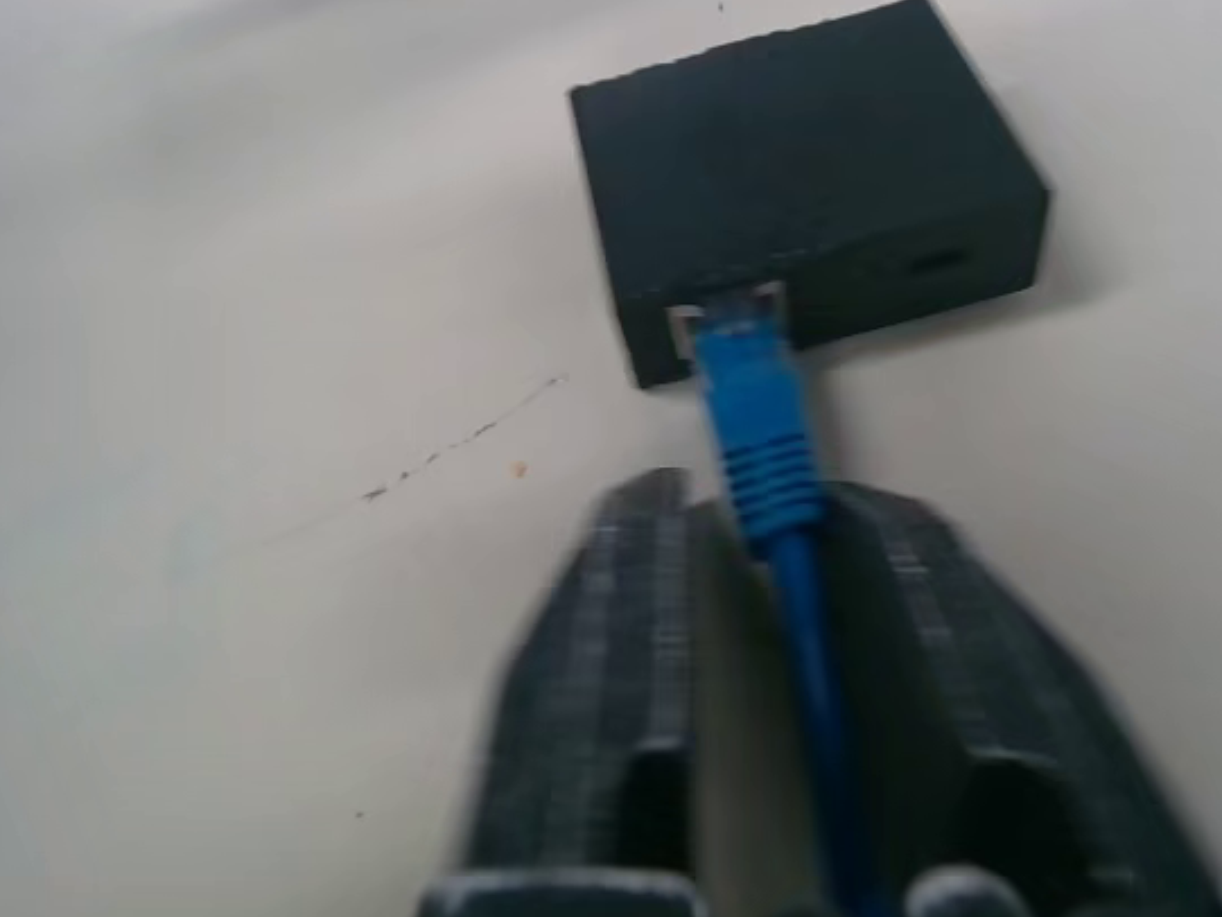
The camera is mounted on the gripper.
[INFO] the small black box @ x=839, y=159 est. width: 5.2cm
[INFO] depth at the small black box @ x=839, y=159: 11.1cm
